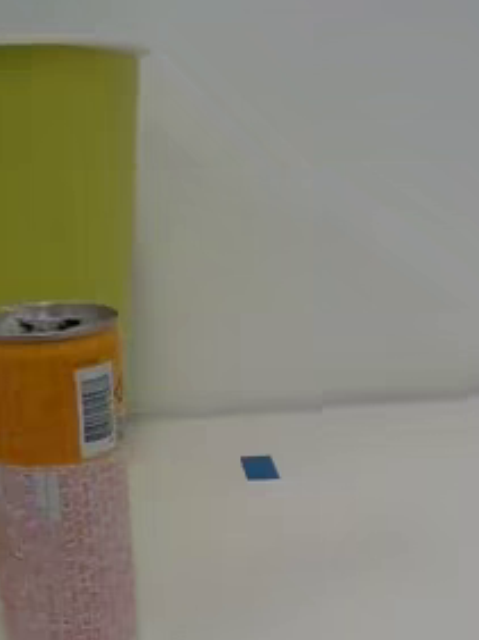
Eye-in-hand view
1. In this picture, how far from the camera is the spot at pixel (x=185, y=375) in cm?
Around 61.4 centimeters.
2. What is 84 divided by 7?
12
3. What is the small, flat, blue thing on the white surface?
A blue four-sided patch
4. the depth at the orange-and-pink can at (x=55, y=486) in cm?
Around 29.0 centimeters.
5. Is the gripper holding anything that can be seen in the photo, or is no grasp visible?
No grasp is visible
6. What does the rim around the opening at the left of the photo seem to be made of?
Metal
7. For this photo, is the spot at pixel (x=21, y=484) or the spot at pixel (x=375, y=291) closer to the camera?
The spot at pixel (x=21, y=484).
